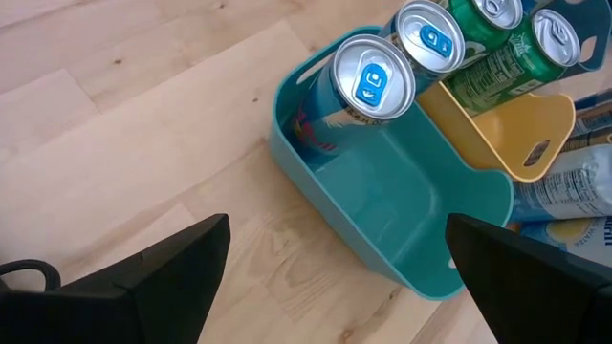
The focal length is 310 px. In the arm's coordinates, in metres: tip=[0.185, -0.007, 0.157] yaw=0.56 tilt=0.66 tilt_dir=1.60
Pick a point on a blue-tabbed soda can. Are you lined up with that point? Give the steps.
Blue-tabbed soda can: pixel (360, 96)
Going straight down, the gripper lands at: (246, 236)
Gap right in the image: about 0.035 m
Gap up in the image: about 0.075 m
Image right, in the arm's axes = (cos(yaw), sin(yaw)) = (cos(0.56), sin(0.56)) = (0.847, 0.531)
Image up, in the arm's axes = (-sin(yaw), cos(yaw)) = (-0.531, 0.847)
Move = gap right * image right + gap up * image up = 0.035 * (0.847, 0.531) + 0.075 * (-0.531, 0.847) = (-0.010, 0.082) m
New position = tip + move = (0.185, -0.007) + (-0.010, 0.082) = (0.175, 0.075) m
Distance to move = sqrt((-0.010)^2 + 0.082^2) = 0.083 m
Lined up (within 0.02 m)? 0.083 >= 0.02, so no
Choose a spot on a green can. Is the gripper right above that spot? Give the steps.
Green can: pixel (488, 18)
Going straight down, the gripper lands at: (246, 236)
Gap right in the image: about 0.157 m
Gap up in the image: about 0.166 m
Image right, in the arm's axes = (cos(yaw), sin(yaw)) = (cos(0.56), sin(0.56)) = (0.847, 0.531)
Image up, in the arm's axes = (-sin(yaw), cos(yaw)) = (-0.531, 0.847)
Move = gap right * image right + gap up * image up = 0.157 * (0.847, 0.531) + 0.166 * (-0.531, 0.847) = (0.045, 0.224) m
New position = tip + move = (0.185, -0.007) + (0.045, 0.224) = (0.230, 0.217) m
Distance to move = sqrt(0.045^2 + 0.224^2) = 0.228 m
Lined up (within 0.02 m)? 0.228 >= 0.02, so no
